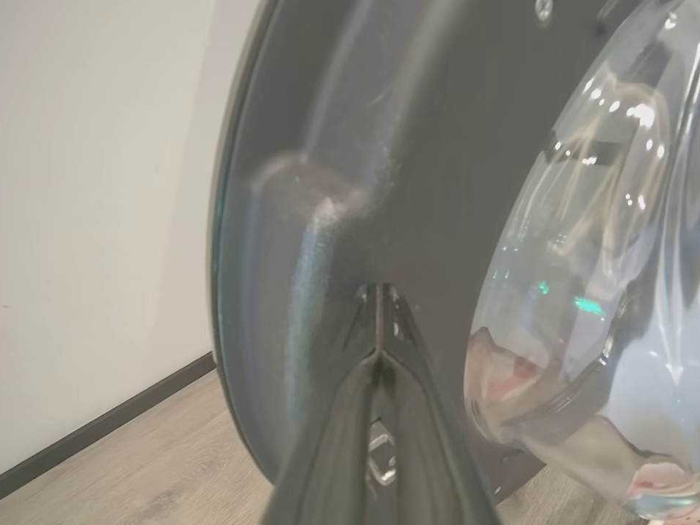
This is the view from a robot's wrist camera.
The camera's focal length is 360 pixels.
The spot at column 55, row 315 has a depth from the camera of 66.6 centimeters.
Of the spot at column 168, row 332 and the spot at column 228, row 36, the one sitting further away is the spot at column 168, row 332.
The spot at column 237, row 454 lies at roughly 67.8 centimeters from the camera.
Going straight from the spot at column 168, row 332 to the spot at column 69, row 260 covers 23.6 centimeters.
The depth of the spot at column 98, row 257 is 66.9 centimeters.
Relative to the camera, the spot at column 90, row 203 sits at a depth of 62.7 centimeters.
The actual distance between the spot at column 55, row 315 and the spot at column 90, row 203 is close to 21.0 centimeters.
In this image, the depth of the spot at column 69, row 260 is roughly 64.6 centimeters.
